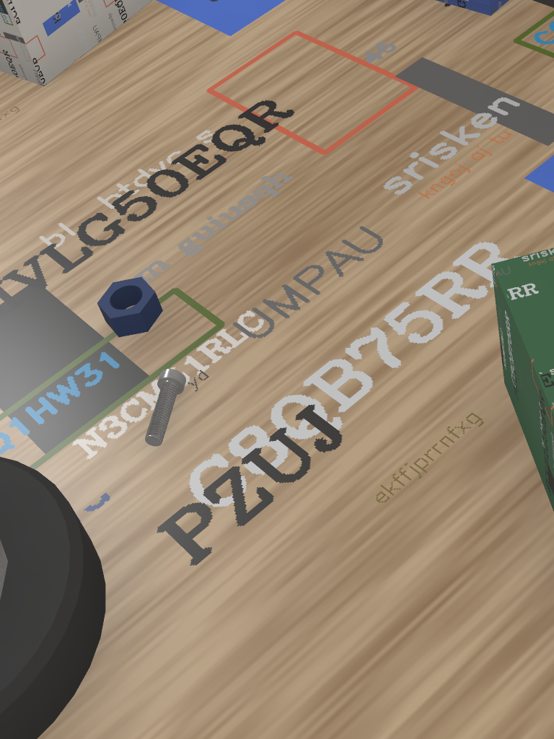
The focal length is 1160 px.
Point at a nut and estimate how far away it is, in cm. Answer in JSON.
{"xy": [126, 299], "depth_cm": 57.9}
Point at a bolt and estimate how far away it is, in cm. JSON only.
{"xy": [164, 404], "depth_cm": 52.0}
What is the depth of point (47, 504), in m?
0.462
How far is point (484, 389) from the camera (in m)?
0.499
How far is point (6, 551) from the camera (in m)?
0.451
